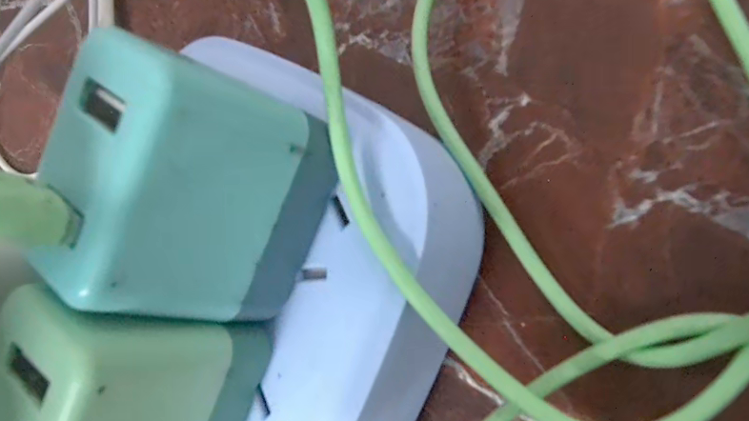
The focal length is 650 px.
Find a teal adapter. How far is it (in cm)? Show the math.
Location: (193, 171)
Opposite edges: (46, 147), (305, 254)
Size in pixels = √((305 - 46)² + (254 - 147)²) = 280 px
Physical size ≈ 4.9 cm
Distance from the camera = focal length × physical size / size in pixels = 650 × 4.9 / 280 = 11.4 cm
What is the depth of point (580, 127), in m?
0.137
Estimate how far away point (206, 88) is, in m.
0.101
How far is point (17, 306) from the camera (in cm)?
10.9
